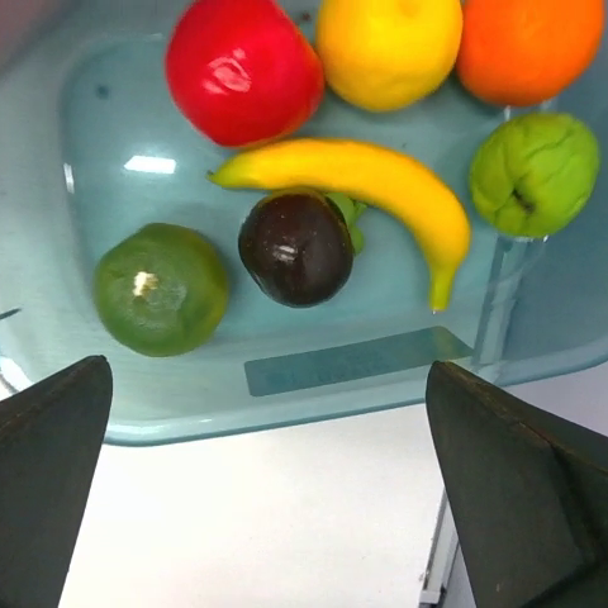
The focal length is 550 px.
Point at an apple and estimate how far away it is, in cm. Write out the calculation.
Position in the image: (242, 70)
Opposite edges: (165, 73), (323, 73)
Apparent size = 323 - 165 = 158 px
Real size ≈ 7.8 cm
Depth = focal length · real size / apparent size = 550 · 7.8 / 158 = 27.2 cm
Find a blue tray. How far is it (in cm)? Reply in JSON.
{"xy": [316, 405], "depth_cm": 28.1}
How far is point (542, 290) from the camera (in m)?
0.341
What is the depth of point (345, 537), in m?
0.387
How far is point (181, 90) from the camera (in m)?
0.269
